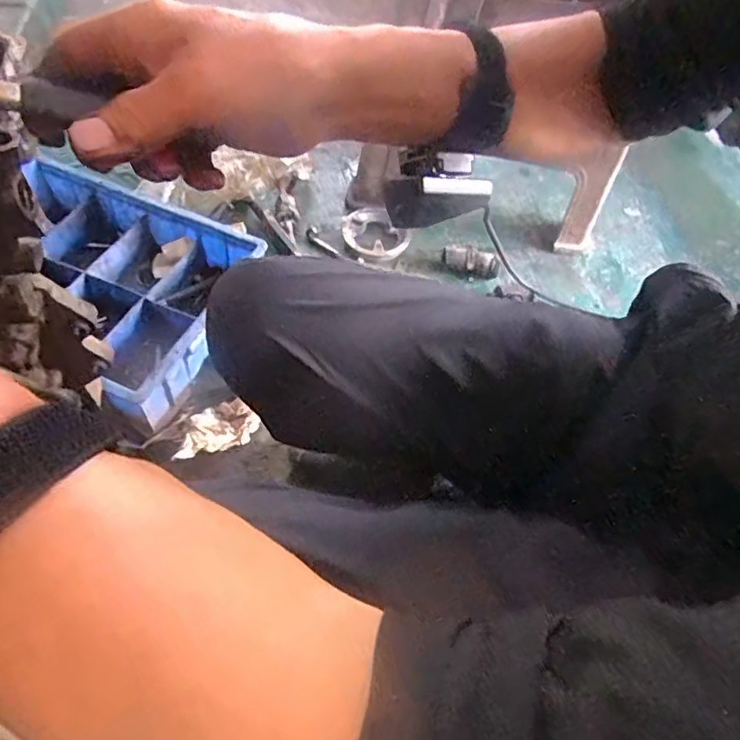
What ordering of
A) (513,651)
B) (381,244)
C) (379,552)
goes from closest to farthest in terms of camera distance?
(513,651) < (379,552) < (381,244)

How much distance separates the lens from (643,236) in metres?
1.075

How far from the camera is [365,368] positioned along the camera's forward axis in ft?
1.273

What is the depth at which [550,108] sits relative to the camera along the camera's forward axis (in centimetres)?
34.3

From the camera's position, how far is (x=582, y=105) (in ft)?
1.121

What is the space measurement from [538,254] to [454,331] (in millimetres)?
687

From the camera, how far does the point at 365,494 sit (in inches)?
14.05

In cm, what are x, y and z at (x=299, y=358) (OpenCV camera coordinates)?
(-4.7, -0.7, 37.4)

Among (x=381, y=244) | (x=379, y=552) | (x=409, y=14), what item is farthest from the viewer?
(x=381, y=244)

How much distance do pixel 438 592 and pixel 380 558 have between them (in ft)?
0.125

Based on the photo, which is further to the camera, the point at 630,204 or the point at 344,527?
the point at 630,204

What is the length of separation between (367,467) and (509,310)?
158 millimetres

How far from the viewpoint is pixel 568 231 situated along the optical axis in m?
1.007

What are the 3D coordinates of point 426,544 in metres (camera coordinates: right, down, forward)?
(0.034, 0.104, 0.336)

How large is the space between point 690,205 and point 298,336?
104.8cm

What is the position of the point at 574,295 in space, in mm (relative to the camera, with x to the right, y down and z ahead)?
(349, -127, 970)

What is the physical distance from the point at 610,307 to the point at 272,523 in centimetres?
80.2

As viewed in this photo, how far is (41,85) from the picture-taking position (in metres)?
0.241

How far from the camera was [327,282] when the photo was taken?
1.265 ft

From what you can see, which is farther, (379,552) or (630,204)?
(630,204)

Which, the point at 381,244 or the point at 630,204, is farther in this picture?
the point at 630,204

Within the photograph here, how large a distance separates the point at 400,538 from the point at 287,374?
0.415 ft

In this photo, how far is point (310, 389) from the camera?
1.231 ft
